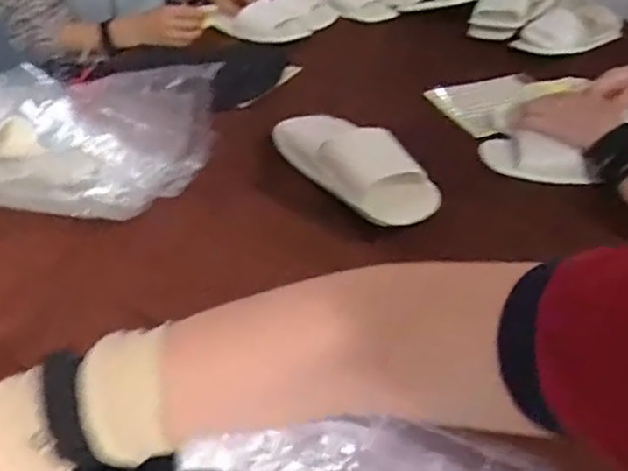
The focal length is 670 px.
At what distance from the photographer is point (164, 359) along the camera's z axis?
0.37 m

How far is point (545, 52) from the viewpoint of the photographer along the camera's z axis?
124.5 centimetres

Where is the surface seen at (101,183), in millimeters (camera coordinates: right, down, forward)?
(-260, -64, 814)

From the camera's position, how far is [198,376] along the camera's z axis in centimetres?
36.9

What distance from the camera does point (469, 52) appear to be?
1303 mm

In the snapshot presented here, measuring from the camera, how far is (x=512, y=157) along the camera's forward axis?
3.053 feet

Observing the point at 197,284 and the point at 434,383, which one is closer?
the point at 434,383

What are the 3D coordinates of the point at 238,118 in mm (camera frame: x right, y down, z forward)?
(-109, -169, 966)

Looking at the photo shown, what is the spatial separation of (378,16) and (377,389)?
3.678 feet

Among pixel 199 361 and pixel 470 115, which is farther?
pixel 470 115

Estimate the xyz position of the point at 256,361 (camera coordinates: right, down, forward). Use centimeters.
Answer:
(-3.2, 6.9, 36.6)

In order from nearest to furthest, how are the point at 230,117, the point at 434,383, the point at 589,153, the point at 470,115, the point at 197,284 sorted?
the point at 434,383 < the point at 197,284 < the point at 589,153 < the point at 230,117 < the point at 470,115

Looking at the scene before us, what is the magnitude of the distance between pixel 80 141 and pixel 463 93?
24.21 inches

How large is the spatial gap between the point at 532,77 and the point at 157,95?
2.138 feet

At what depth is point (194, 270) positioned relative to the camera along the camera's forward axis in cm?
74.8

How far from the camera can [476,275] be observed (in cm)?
34.3

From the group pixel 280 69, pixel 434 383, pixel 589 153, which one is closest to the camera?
pixel 434 383

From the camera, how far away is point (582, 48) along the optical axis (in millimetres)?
1282

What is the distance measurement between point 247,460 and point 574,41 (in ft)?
3.52

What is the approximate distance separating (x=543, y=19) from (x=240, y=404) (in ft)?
3.66

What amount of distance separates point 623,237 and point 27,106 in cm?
86.6

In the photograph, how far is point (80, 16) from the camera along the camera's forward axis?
1304 mm
